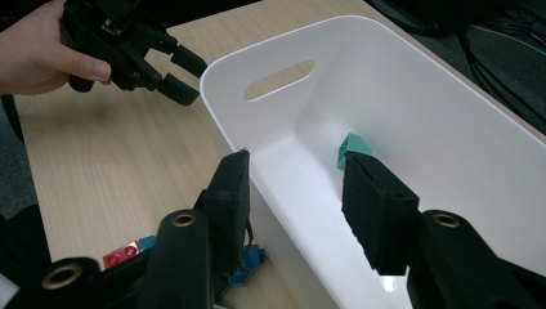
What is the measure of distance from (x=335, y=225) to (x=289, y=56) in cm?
18.0

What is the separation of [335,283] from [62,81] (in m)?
0.343

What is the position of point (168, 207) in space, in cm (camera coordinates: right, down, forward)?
(-11.3, 5.8, 30.2)

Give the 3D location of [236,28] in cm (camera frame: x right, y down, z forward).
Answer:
(-6.2, -21.4, 47.6)

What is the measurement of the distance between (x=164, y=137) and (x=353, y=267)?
264mm

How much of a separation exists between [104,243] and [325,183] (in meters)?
0.240

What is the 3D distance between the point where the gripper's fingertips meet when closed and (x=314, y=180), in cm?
21.8

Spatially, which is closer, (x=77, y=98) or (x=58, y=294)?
(x=58, y=294)

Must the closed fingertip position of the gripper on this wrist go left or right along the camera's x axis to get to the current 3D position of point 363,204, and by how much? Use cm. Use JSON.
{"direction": "right", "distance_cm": 1.8}

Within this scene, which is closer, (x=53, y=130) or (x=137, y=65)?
(x=137, y=65)

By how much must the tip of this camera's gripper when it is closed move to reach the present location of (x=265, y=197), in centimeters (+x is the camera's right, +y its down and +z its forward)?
(-1.2, 1.8, 4.5)

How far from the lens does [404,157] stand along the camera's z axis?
11.67 inches

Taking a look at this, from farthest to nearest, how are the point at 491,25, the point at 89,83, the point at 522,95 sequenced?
1. the point at 491,25
2. the point at 522,95
3. the point at 89,83

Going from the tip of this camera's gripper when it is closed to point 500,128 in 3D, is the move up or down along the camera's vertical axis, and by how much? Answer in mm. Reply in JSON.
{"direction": "up", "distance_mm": 26}

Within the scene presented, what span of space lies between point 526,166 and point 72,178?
1.401ft

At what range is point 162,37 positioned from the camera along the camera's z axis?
0.312m

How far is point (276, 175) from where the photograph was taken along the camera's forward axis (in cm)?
32.6

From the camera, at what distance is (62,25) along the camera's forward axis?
0.821ft

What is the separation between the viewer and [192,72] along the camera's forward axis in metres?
0.345

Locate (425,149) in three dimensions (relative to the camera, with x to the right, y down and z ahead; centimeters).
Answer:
(14.9, -0.4, 27.1)

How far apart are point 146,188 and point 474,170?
32.4 cm

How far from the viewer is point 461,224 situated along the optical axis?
65 mm

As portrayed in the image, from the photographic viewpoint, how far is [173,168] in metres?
0.328

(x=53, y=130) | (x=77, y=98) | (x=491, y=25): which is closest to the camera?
(x=53, y=130)

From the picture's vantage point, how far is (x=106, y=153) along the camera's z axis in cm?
33.2

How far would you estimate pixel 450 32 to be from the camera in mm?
1576
